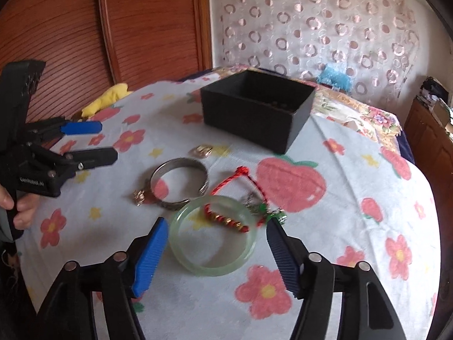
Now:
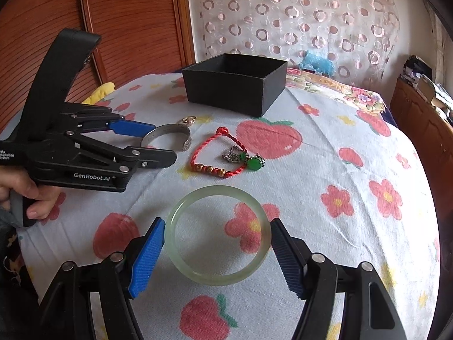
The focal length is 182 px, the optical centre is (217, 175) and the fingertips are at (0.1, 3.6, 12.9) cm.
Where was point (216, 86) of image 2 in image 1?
[238, 114]
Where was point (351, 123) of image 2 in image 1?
[375, 165]
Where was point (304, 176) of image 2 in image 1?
[323, 235]
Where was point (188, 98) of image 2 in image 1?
[204, 119]
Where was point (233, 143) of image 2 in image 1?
[252, 187]
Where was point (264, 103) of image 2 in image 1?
[289, 139]
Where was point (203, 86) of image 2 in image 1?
[222, 111]
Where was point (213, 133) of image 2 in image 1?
[231, 171]
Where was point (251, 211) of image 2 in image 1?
[265, 276]
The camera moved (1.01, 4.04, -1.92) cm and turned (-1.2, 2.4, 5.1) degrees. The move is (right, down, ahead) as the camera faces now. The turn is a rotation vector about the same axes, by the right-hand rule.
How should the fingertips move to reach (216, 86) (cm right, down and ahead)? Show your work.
Match in image 1: (238, 114)
Lens distortion: too large to triangulate
Depth by eye ≈ 22.2 cm
Right of the camera ≈ -0.1 cm
Down from the camera ≈ -11.8 cm
Offset = (right, down, depth) - fingertips = (-0.1, -11.8, 22.2) - (0.1, 3.6, 12.9) = (-0.2, -15.4, 9.3) cm
Between the fingers? no
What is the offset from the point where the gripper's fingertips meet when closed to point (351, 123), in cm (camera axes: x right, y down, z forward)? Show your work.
Match in image 1: (375, 165)
Lens distortion: too large to triangulate
Depth by eye ≈ 21.3 cm
Right of the camera ≈ 20.4 cm
Down from the camera ≈ -7.8 cm
Offset = (right, down, depth) - fingertips = (20.4, -7.8, 21.3) - (0.1, 3.6, 12.9) = (20.3, -11.4, 8.4) cm
Between the fingers? no
